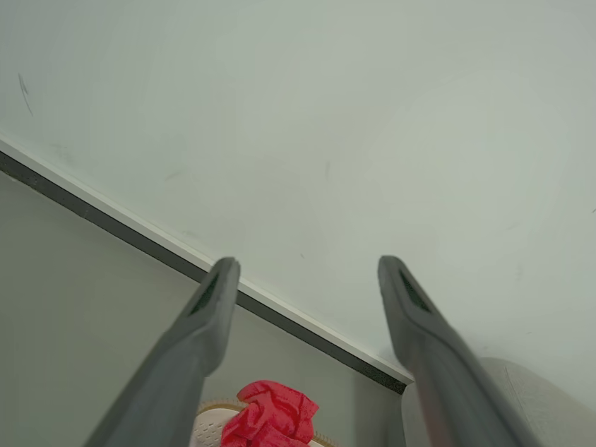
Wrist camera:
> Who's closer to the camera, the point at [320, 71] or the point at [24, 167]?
The point at [320, 71] is closest.
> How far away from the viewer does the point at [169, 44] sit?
It's about 50.7 centimetres away.
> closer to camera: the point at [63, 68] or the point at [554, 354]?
The nearer one is the point at [63, 68].
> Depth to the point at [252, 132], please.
Approximately 56.4 centimetres.
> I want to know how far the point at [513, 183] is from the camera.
It's roughly 56.8 centimetres from the lens.
